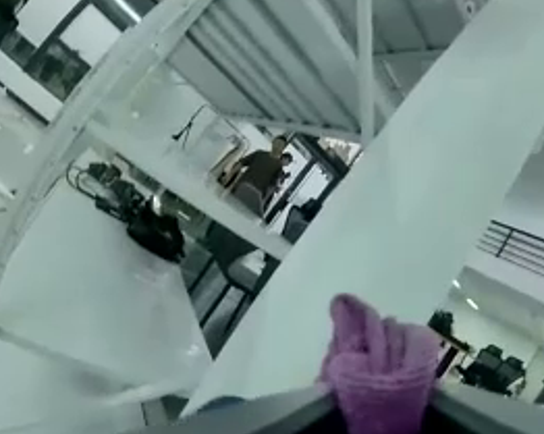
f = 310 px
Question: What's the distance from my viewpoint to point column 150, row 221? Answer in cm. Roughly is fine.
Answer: about 143 cm

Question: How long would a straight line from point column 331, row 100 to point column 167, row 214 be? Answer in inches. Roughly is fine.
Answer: about 43 in

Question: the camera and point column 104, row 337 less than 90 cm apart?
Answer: yep

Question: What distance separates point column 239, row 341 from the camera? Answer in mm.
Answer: about 591 mm

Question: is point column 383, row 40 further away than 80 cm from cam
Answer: yep

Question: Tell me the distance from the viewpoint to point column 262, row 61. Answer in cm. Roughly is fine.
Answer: about 100 cm

